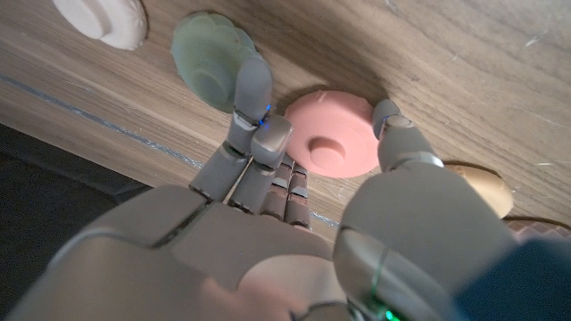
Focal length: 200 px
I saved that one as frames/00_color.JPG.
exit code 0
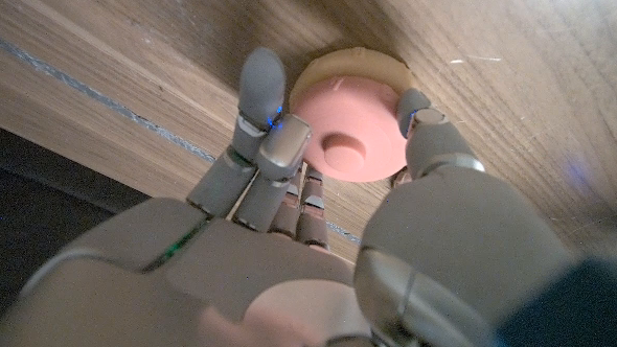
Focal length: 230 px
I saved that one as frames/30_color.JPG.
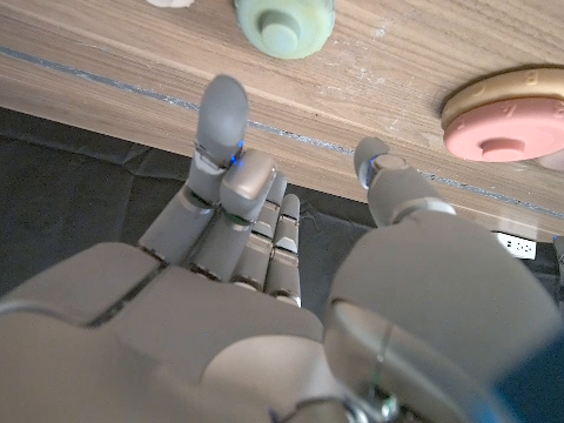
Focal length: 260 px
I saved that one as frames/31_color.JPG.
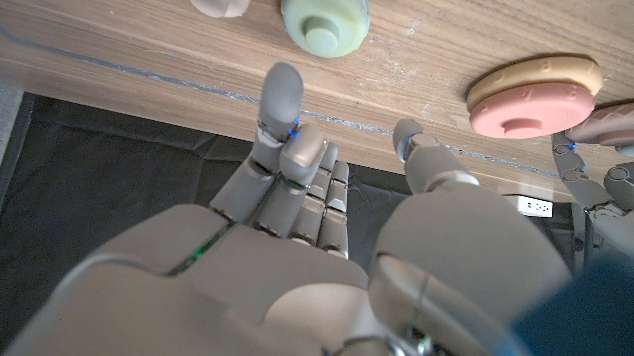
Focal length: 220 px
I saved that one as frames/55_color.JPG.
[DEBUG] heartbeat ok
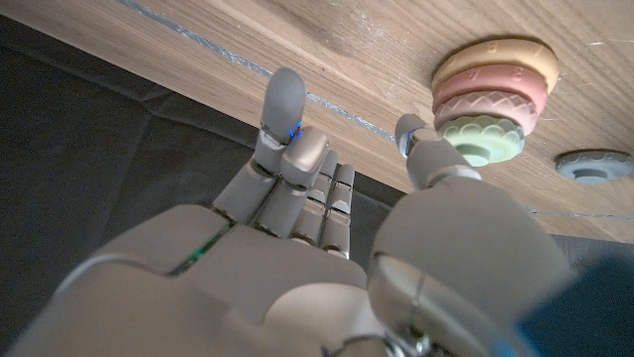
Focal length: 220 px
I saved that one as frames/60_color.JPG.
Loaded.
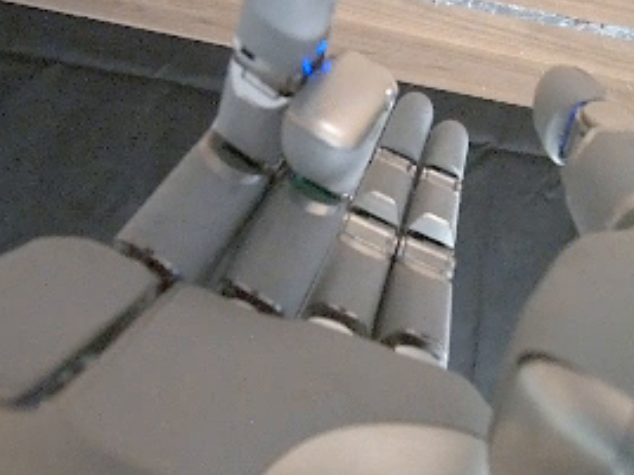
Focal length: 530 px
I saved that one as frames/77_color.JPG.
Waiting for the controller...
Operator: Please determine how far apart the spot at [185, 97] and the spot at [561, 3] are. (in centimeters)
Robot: 42.8 centimetres
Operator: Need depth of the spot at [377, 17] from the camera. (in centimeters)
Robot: 40.4 centimetres
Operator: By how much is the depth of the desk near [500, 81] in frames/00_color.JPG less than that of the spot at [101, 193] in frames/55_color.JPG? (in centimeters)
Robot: 41.2 centimetres
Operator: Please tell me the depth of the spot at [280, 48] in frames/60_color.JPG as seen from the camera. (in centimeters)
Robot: 25.8 centimetres
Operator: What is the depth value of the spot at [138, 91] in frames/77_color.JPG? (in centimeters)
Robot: 61.6 centimetres
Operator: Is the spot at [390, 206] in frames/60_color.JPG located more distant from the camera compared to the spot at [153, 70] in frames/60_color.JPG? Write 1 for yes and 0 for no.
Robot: 1
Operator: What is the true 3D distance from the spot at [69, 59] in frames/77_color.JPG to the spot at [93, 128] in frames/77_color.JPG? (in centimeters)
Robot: 7.5 centimetres
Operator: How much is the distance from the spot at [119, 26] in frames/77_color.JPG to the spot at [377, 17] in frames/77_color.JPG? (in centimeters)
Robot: 33.9 centimetres
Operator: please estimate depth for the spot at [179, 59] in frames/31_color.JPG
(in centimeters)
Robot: 25.4 centimetres
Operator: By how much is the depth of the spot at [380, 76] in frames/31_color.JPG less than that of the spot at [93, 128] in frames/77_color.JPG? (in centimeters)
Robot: 39.2 centimetres
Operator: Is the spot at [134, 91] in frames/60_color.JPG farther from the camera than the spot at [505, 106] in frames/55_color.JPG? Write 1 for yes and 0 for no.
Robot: 1
